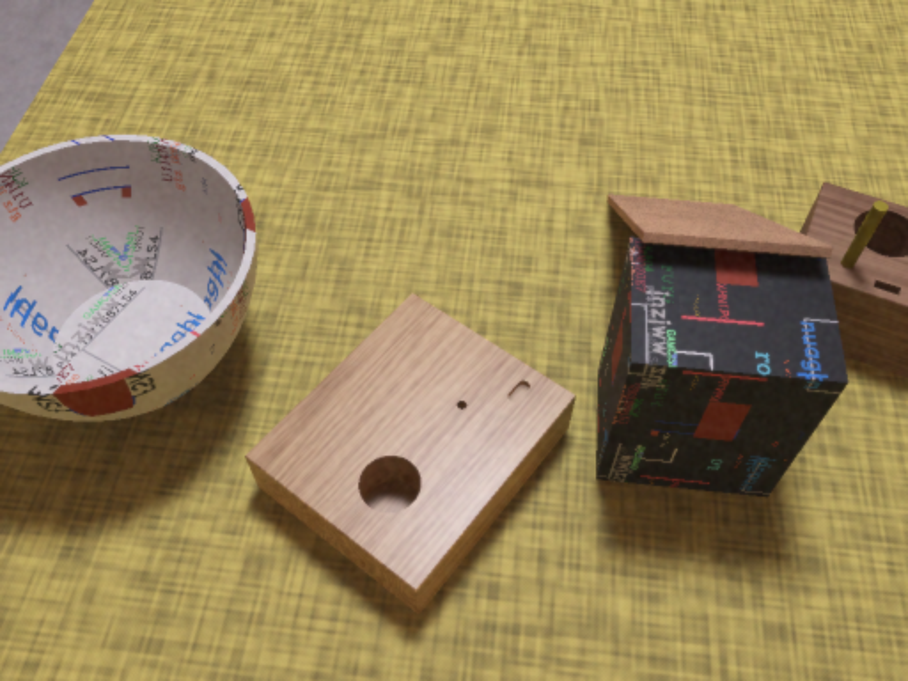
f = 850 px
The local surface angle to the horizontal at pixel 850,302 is 90°.
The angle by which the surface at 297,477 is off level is 0°.
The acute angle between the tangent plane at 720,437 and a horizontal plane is 90°.
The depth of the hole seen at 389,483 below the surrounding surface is 2.8 cm.
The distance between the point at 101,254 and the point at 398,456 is 22.6 cm.
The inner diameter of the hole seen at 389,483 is 3.0 cm.
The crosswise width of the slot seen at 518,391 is 0.7 cm.
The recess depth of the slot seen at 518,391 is 0.4 cm.
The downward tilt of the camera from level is 55°.
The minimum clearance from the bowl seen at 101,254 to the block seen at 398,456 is 4.4 cm.
